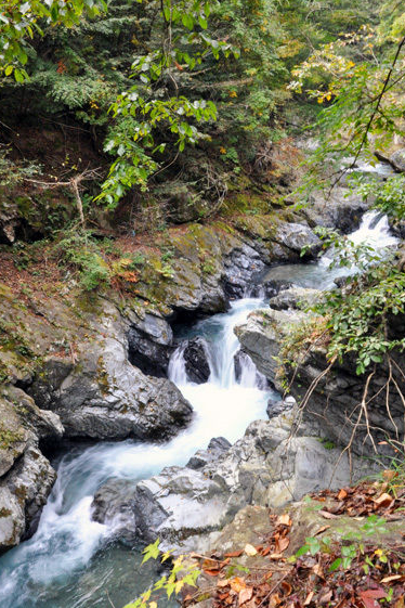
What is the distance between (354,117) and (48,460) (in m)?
6.98

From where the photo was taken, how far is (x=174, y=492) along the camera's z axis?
5843 millimetres

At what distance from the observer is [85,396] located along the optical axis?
296 inches

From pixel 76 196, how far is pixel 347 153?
8510 millimetres

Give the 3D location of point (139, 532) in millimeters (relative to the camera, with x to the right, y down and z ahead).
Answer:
(-965, 3482, 5645)

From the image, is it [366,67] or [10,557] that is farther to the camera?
[10,557]

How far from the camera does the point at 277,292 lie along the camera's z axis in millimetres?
12064

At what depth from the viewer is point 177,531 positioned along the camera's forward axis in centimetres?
527

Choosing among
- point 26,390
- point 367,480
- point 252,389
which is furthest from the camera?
point 252,389

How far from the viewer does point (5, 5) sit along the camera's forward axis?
1964 mm

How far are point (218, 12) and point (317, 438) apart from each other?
11658 mm

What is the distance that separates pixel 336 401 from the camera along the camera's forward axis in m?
4.74

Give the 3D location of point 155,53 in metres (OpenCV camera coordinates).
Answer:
(-0.30, -1.58, 2.40)

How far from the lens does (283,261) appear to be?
14.1 metres

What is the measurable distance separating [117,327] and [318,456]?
5435mm

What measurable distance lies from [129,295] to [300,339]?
18.8 feet

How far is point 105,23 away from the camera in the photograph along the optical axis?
378 inches

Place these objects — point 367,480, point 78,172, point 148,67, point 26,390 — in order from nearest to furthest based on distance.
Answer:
point 148,67 → point 367,480 → point 26,390 → point 78,172

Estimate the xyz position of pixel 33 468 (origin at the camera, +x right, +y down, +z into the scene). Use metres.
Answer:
(-2.70, 2.62, 5.92)

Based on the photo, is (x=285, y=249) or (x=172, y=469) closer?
(x=172, y=469)

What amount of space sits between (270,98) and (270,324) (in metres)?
9.96

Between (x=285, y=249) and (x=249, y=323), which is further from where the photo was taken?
(x=285, y=249)

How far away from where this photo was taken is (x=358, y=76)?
9.57ft
